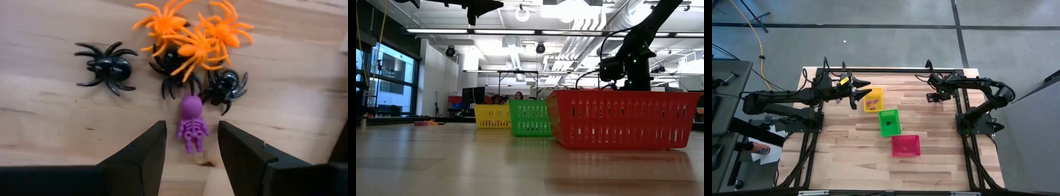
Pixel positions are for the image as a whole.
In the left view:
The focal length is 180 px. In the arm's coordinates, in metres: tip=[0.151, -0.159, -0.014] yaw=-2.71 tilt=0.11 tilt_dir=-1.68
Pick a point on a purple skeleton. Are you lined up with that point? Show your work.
Purple skeleton: pixel (191, 128)
Where the gripper would land: (194, 127)
Offset right in the picture ≈ -0.003 m
Offset up in the picture ≈ 0.003 m
Picture right, in the arm's axes = (cos(yaw), sin(yaw)) = (cos(-2.71), sin(-2.71)) = (-0.908, -0.418)
Picture up, in the arm's axes = (-sin(yaw), cos(yaw)) = (0.418, -0.908)
Move = offset right × picture right + offset up × picture up = -0.003 × (-0.908, -0.418) + 0.003 × (0.418, -0.908) = (0.004, -0.001) m
New position = tip + move = (0.151, -0.159) + (0.004, -0.001) = (0.155, -0.160) m
Length of the move = √(0.004² + (-0.001)²) = 0.004 m
Lined up (within 0.02 m)? 0.004 < 0.02, so yes
